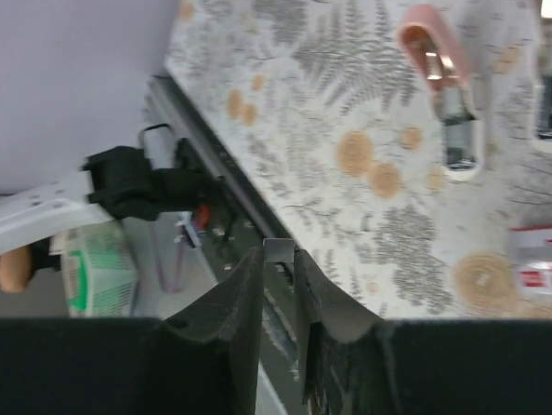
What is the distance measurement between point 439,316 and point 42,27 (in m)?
0.698

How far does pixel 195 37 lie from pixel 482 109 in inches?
18.15

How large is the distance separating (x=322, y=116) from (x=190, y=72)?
0.314m

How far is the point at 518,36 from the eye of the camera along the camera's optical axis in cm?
21.8

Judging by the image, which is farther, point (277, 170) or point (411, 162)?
point (277, 170)

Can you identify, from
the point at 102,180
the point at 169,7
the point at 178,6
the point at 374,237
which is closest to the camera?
the point at 374,237

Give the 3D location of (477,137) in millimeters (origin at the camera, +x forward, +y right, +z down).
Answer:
(231, 130, -45)

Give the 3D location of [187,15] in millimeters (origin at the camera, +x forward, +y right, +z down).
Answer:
(583, -143, -308)

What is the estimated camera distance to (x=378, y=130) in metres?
0.300

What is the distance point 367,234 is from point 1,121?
26.78 inches

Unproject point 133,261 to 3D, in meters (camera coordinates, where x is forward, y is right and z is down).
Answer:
(0.833, -0.326, 0.122)

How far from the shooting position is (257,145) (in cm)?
43.7

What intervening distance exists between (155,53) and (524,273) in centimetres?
70.0

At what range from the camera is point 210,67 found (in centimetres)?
52.5

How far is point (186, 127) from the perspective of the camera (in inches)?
23.20

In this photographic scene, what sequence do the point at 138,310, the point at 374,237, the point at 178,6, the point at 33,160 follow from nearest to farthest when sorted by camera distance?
the point at 374,237 → the point at 178,6 → the point at 33,160 → the point at 138,310

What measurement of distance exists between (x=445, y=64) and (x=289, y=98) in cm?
19.7

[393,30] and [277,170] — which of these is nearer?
[393,30]

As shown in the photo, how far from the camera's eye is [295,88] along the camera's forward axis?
380mm

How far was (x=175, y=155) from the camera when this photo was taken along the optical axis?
24.06 inches

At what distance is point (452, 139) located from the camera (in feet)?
0.770

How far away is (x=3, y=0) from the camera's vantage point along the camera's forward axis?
1.782ft

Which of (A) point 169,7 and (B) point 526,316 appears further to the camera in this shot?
(A) point 169,7
